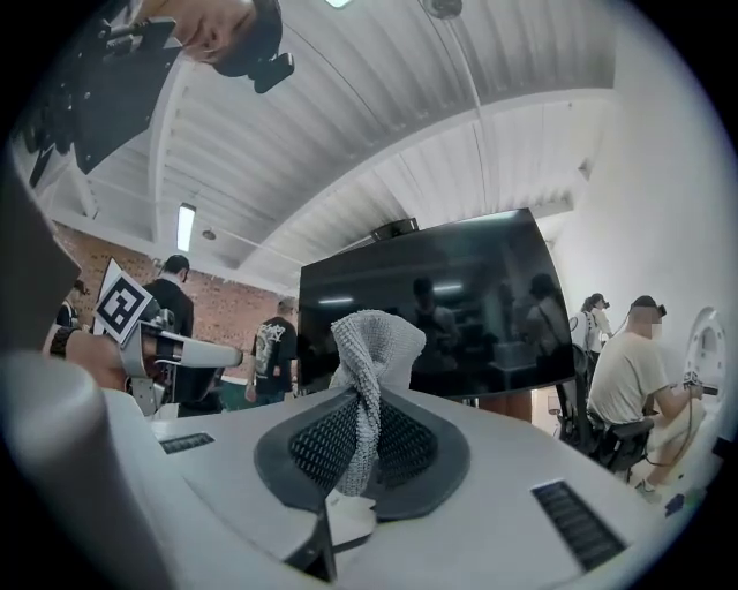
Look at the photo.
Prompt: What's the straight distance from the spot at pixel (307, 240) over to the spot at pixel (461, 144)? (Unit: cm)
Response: approx 312.9cm

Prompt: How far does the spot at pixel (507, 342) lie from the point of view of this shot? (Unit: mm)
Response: Estimated at 566mm.

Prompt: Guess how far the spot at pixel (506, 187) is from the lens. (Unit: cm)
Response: Its depth is about 209.6cm.

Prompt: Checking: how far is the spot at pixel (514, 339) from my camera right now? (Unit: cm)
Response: Close to 55.6cm.

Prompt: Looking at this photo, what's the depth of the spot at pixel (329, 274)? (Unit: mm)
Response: Its depth is about 1099mm.

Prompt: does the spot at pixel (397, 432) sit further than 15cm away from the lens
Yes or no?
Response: No

